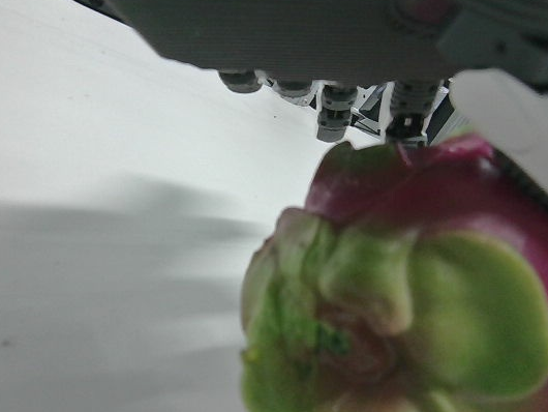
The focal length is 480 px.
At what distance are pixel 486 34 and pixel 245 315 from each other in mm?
76

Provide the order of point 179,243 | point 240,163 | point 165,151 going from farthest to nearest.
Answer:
point 240,163 → point 165,151 → point 179,243

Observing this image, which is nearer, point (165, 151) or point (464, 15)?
point (464, 15)

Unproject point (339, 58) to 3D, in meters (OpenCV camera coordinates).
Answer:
(0.013, -0.028, 0.091)

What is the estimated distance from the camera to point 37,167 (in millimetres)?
241

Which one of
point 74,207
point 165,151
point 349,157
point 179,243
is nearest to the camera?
point 349,157

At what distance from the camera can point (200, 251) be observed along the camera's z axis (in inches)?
10.37

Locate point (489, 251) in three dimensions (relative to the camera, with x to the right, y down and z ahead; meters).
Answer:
(0.037, 0.008, 0.081)

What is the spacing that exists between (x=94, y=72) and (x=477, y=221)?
1.209 feet

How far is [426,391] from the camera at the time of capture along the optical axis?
85 mm

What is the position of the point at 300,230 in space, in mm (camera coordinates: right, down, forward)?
(6, 5, 102)

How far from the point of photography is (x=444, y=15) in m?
0.077

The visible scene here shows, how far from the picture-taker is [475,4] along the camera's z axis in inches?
2.55

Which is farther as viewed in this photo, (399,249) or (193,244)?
(193,244)

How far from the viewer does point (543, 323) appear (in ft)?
0.254

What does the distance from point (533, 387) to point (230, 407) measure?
0.428 ft

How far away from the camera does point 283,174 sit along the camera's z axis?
1.484 ft

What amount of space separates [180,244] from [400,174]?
0.587ft

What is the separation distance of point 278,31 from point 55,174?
0.194m

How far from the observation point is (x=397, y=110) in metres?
0.191

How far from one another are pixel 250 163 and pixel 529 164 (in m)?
0.356

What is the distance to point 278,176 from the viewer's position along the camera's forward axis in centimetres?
43.9

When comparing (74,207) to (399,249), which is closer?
(399,249)
